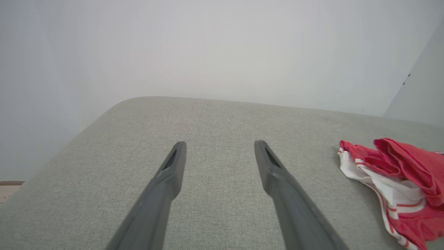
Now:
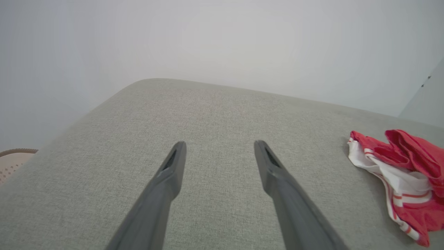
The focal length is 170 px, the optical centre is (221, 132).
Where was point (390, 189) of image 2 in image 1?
[384, 200]
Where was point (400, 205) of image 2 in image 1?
[396, 217]
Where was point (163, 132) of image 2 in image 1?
[149, 158]
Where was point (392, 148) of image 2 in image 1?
[382, 158]
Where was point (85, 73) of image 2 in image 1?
[67, 95]
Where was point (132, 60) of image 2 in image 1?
[115, 79]
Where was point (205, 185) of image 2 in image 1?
[196, 217]
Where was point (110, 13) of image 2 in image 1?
[89, 33]
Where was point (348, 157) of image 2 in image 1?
[340, 168]
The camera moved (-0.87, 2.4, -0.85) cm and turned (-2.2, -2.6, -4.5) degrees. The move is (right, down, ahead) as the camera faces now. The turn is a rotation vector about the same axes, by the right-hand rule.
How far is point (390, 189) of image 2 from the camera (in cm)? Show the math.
In image 1: (384, 200)
Lens distortion: too large to triangulate
Depth by eye ≈ 21.6 cm
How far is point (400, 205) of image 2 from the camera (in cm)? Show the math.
In image 1: (396, 217)
Lens distortion: too large to triangulate
Depth by eye ≈ 20.1 cm
